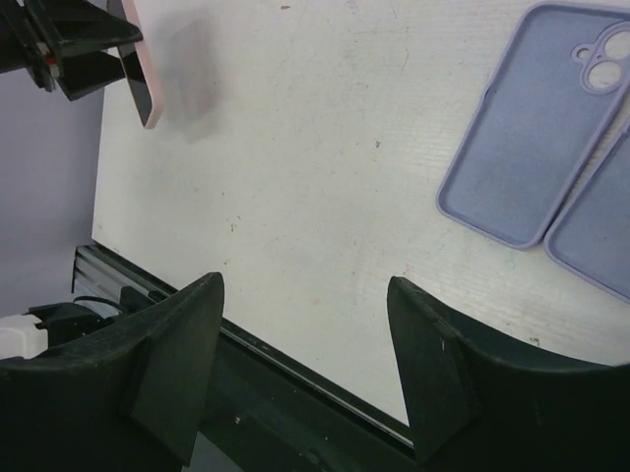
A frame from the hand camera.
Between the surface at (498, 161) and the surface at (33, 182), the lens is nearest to the surface at (498, 161).
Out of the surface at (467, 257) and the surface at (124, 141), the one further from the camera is the surface at (124, 141).
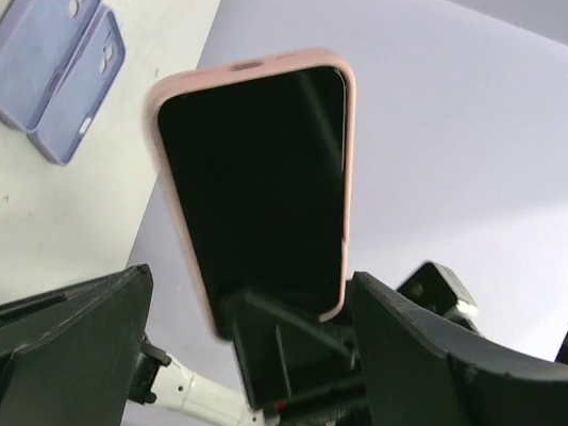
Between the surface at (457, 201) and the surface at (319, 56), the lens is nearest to the surface at (319, 56).
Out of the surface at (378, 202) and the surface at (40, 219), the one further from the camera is the surface at (378, 202).
